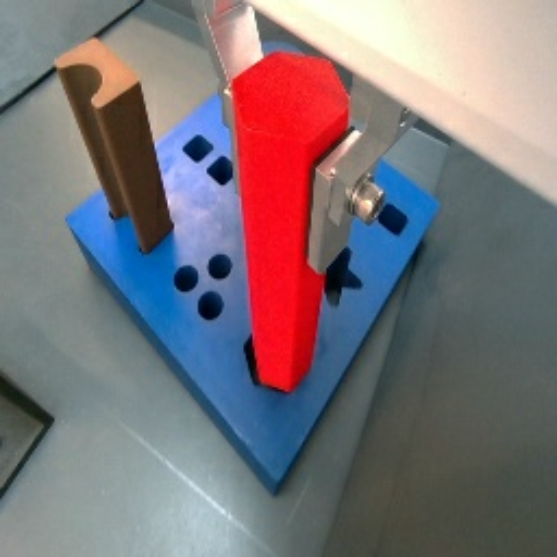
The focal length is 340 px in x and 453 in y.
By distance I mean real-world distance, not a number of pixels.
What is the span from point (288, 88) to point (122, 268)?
189 mm

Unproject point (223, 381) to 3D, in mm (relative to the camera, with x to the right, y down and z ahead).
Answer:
(-33, 52, 225)

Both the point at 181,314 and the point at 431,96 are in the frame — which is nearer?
the point at 431,96

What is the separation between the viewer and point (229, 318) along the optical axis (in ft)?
0.804

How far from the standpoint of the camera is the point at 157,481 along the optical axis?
244mm

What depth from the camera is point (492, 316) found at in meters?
0.237

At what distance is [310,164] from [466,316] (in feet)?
0.653

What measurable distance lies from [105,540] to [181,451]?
6.3 cm

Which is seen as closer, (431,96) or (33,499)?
(431,96)

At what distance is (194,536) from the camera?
232 mm

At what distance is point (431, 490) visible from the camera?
0.200 metres

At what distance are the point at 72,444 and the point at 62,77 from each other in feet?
0.631

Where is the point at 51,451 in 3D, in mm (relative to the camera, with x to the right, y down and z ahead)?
(-164, 96, 249)

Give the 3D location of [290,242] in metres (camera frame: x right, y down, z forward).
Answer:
(0.007, -0.011, 0.134)

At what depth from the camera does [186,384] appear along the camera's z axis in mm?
256

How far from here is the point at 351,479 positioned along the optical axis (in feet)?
0.795

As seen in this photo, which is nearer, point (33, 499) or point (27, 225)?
point (33, 499)

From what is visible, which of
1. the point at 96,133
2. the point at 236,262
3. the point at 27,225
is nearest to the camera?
the point at 96,133

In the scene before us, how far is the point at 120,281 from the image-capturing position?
25.4 cm

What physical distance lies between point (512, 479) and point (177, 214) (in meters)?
0.261

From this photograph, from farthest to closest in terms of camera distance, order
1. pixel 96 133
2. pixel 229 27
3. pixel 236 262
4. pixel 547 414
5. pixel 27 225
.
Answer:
1. pixel 27 225
2. pixel 236 262
3. pixel 96 133
4. pixel 547 414
5. pixel 229 27

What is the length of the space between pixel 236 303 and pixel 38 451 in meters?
0.168

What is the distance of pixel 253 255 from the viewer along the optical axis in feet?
0.479
